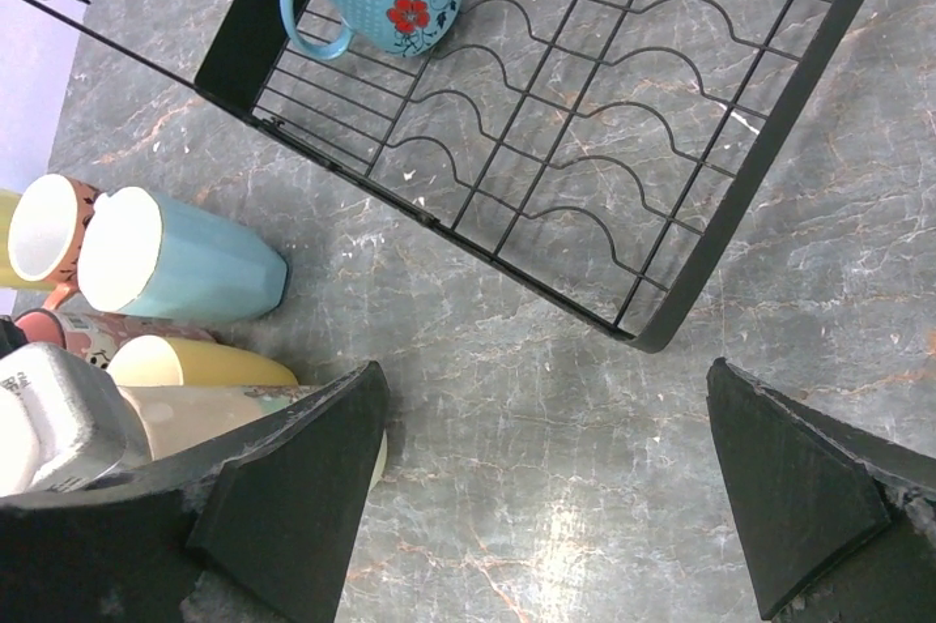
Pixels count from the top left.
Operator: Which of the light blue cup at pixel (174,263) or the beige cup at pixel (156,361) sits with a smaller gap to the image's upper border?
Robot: the light blue cup
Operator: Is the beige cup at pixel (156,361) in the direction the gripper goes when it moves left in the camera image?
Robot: yes
